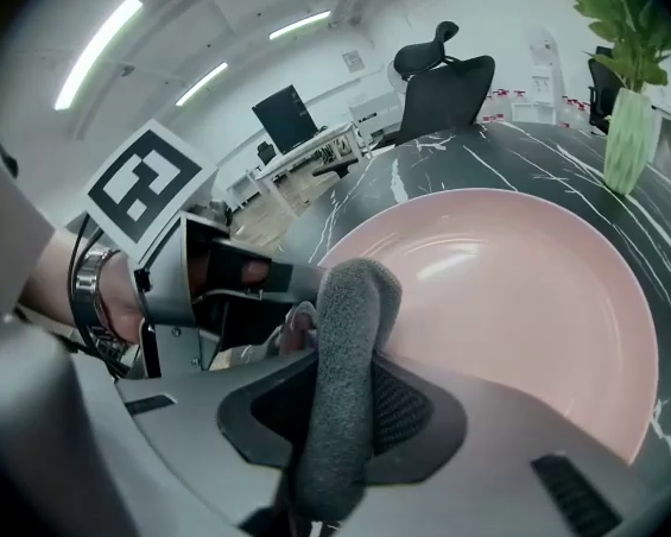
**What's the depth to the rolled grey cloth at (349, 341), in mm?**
88 mm.

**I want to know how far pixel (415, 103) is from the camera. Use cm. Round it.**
55 cm.

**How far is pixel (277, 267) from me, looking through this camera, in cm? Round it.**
11 cm.

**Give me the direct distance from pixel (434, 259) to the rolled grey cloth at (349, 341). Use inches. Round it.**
4 in.

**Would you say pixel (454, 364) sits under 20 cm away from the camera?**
Yes.

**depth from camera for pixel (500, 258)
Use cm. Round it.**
11 cm.

